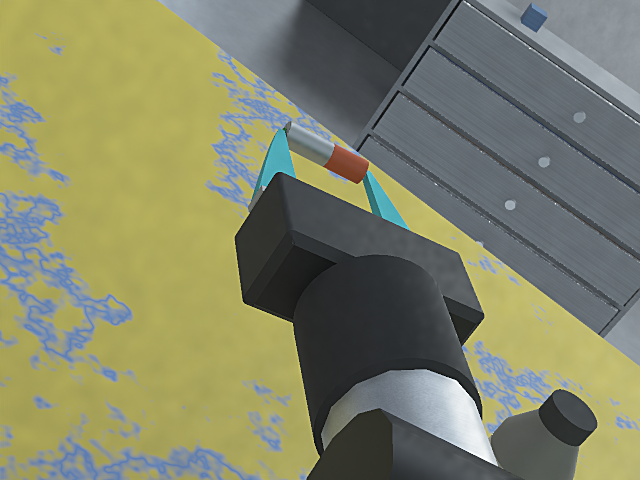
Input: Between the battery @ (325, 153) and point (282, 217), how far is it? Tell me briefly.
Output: Straight-line distance, point (282, 217) to the battery @ (325, 153): 14 centimetres.
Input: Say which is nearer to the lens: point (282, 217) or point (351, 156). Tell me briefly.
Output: In the comparison between point (282, 217) and point (351, 156), the closer to the camera is point (282, 217).
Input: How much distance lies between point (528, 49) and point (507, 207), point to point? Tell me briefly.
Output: The straight-line distance between point (528, 49) and point (507, 207) is 36 centimetres.
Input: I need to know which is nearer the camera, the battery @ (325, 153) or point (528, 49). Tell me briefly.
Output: Out of the battery @ (325, 153) and point (528, 49), closest to the camera is the battery @ (325, 153).
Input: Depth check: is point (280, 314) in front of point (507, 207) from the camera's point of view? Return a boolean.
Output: true
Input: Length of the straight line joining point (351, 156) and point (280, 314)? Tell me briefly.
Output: The Euclidean distance from point (351, 156) to point (280, 314) measures 15 centimetres.
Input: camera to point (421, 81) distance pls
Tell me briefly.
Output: Point (421, 81) lies at roughly 268 centimetres from the camera.
